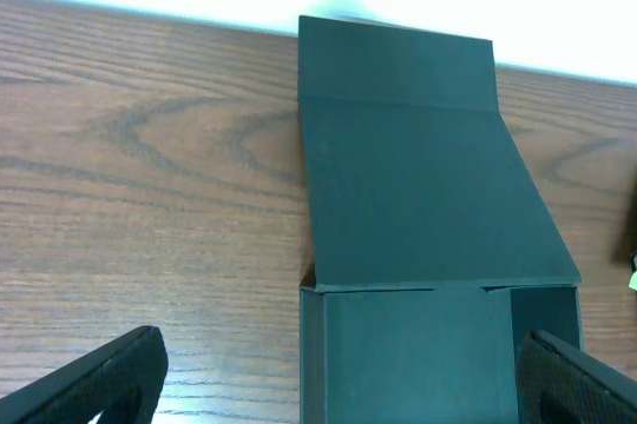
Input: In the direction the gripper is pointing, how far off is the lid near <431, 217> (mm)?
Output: 184
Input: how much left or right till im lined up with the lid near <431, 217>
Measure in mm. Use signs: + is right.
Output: 70
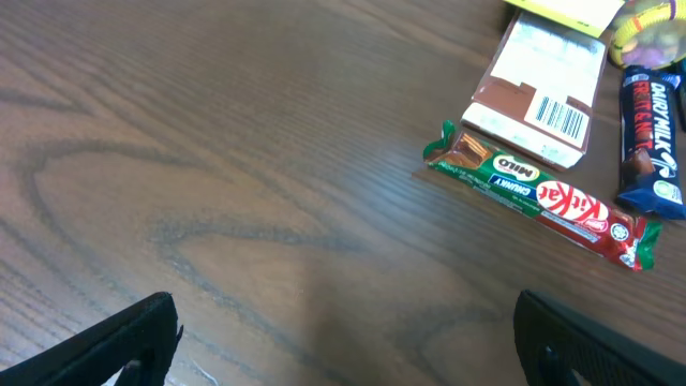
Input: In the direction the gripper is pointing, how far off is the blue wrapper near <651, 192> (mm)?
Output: 118
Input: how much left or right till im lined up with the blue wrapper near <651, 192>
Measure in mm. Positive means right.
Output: 187
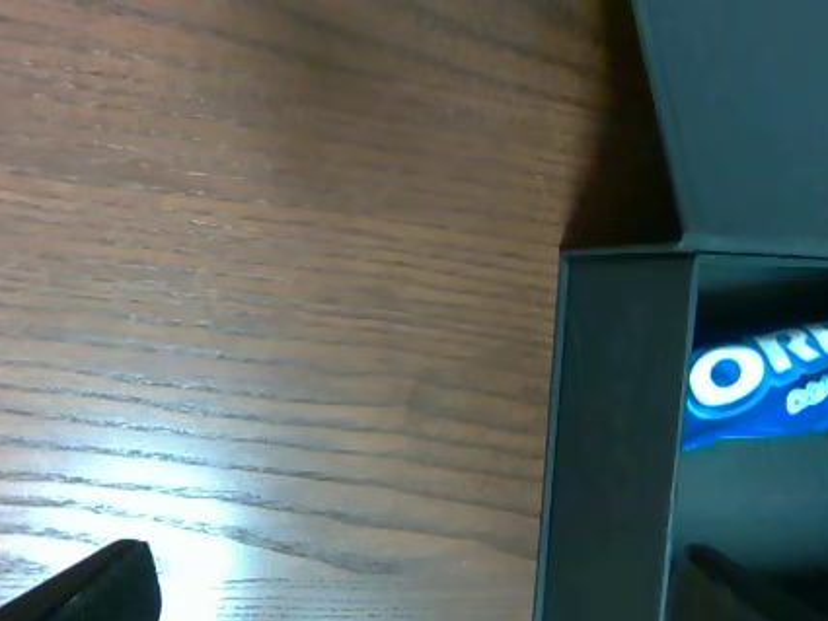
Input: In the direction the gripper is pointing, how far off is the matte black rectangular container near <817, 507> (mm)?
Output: 161
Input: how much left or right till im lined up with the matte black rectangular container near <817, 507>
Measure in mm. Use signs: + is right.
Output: 192
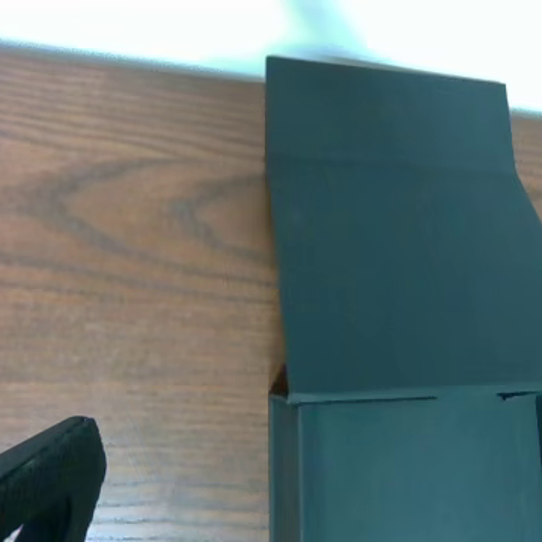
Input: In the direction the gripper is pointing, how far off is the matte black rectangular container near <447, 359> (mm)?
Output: 150
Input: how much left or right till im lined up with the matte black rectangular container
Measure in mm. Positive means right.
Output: 69
